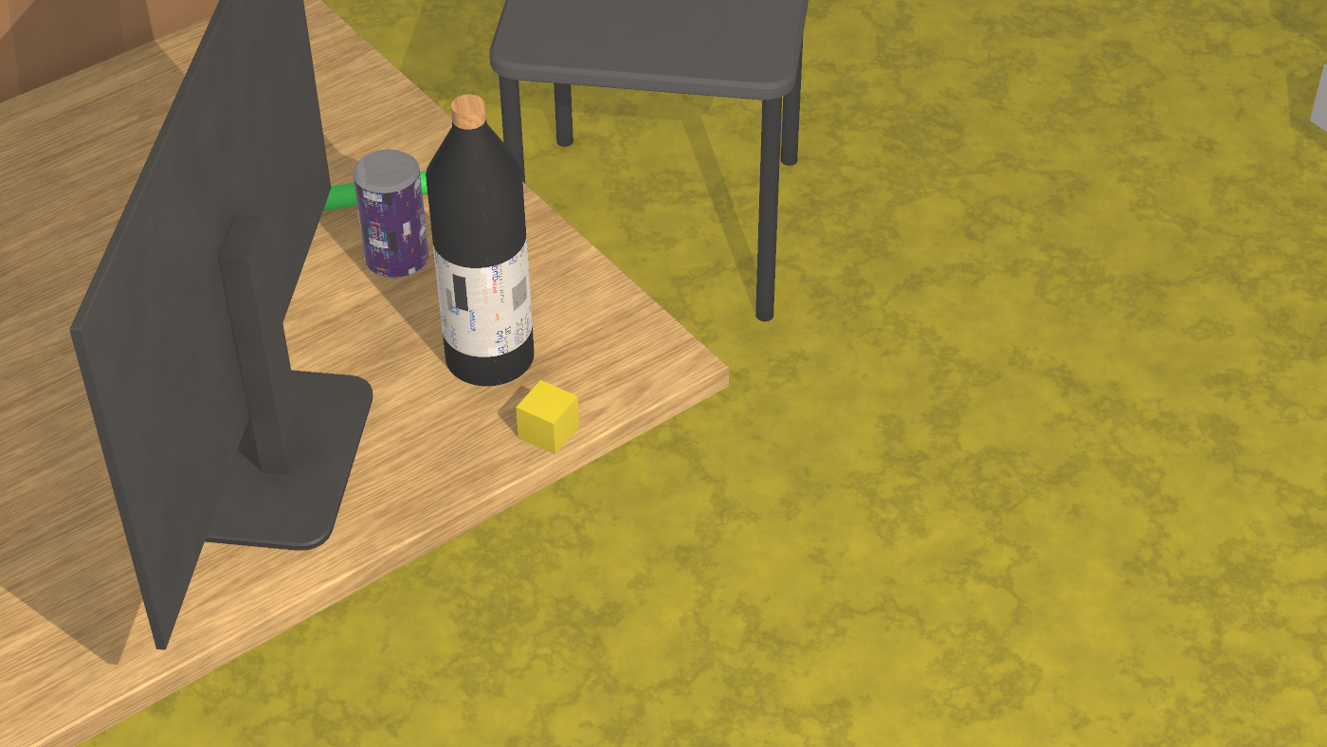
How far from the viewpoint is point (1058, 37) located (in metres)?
3.94

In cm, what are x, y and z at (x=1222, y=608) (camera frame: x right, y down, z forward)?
(76.2, 32.0, 302.1)

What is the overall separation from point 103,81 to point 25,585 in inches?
29.10

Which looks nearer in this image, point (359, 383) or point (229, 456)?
point (229, 456)

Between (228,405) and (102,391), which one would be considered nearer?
(102,391)

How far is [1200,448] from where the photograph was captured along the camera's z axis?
3.23m

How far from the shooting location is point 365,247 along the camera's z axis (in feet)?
7.39

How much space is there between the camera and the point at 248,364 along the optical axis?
6.439 feet

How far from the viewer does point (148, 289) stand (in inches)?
67.10

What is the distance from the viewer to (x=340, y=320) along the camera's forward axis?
2.22m

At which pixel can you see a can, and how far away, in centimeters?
(391, 213), 220.1 centimeters

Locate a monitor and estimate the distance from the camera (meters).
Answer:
(217, 318), 1.890 meters

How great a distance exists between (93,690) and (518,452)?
447mm

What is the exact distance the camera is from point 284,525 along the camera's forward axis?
6.620ft

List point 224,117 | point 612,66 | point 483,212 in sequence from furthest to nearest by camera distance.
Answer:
1. point 612,66
2. point 483,212
3. point 224,117

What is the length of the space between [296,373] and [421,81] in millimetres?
1781

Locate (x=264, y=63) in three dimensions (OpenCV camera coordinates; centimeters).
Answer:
(-35.4, -27.6, 196.7)

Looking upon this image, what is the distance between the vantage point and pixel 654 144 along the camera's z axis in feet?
12.26

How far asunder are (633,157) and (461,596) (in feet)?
3.19
